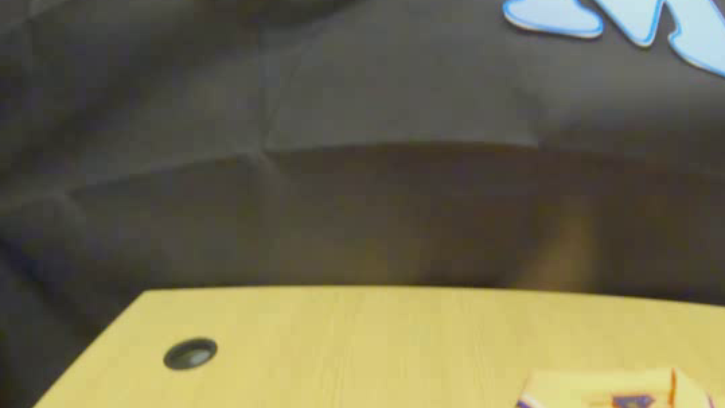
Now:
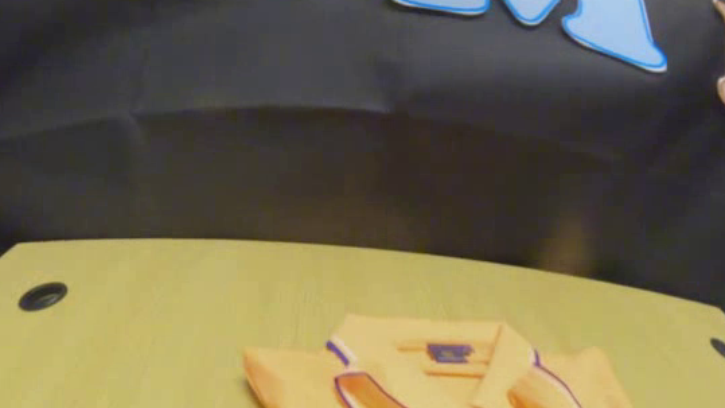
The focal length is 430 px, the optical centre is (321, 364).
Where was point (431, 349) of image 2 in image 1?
[616, 402]
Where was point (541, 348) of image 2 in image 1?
[711, 391]
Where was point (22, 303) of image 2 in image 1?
[167, 361]
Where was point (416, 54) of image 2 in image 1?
[548, 81]
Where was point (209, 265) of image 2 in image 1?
[369, 315]
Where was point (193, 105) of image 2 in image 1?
[328, 141]
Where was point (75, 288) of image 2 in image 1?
[226, 345]
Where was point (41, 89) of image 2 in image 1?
[148, 126]
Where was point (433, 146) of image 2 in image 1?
[579, 178]
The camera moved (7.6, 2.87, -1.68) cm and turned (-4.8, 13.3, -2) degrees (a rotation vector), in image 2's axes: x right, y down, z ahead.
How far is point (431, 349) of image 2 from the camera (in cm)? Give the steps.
Same point in image 1: (616, 402)
Lens distortion: too large to triangulate
Estimated depth ≈ 36.4 cm
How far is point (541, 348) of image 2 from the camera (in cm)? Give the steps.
Same point in image 1: (711, 391)
Lens distortion: too large to triangulate
Estimated depth ≈ 39.3 cm
